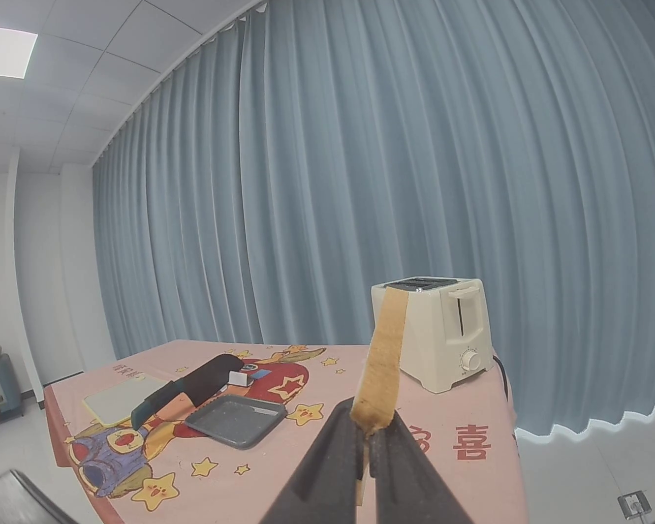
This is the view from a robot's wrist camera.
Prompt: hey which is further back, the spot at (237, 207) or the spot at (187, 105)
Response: spot at (187, 105)

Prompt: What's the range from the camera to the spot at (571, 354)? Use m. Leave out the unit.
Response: 0.73

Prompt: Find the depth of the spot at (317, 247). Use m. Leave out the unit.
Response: 1.20

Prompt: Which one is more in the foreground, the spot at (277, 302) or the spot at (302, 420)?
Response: spot at (302, 420)

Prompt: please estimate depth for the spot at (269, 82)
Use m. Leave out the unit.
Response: 1.28

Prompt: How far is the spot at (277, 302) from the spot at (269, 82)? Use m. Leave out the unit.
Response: 1.23

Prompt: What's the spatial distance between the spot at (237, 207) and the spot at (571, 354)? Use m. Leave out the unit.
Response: 1.80

